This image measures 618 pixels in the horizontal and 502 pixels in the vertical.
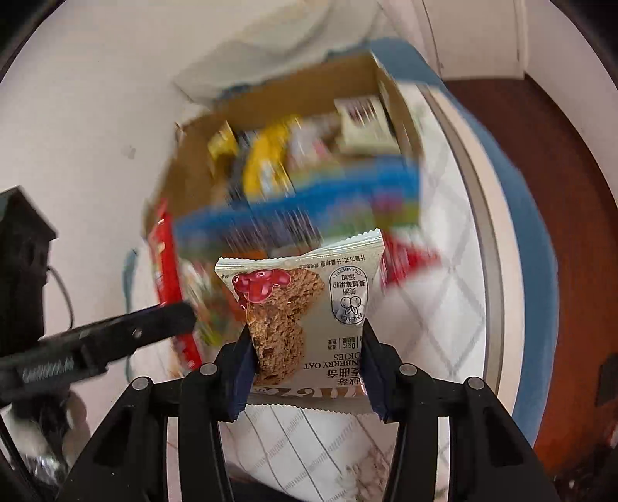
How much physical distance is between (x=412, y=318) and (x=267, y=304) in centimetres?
16.6

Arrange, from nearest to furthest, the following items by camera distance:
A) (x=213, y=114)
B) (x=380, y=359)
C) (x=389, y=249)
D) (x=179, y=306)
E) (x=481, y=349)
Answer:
(x=380, y=359), (x=179, y=306), (x=481, y=349), (x=389, y=249), (x=213, y=114)

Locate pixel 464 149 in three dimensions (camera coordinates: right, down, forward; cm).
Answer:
(19.0, -13.6, 21.5)

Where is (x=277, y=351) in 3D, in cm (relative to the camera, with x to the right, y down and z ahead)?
(-1.2, 3.8, 9.8)

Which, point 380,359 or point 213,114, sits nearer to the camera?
point 380,359

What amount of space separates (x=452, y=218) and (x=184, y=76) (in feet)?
5.647

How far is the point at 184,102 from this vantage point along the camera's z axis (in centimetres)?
118.6

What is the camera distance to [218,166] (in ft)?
1.187

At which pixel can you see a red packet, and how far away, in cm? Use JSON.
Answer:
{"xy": [406, 259], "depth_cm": 22.5}

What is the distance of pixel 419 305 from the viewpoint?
209 millimetres

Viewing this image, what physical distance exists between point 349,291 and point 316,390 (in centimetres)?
5.1

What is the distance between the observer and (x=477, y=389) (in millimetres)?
57

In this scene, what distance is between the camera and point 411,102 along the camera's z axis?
0.282 m

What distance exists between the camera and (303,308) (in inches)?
3.84

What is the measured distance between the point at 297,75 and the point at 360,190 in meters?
0.233

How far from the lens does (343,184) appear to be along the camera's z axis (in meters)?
0.173

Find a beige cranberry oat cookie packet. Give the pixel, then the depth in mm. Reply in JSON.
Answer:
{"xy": [305, 309], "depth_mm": 97}

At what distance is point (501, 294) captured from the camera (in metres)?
0.169

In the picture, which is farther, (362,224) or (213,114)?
(213,114)
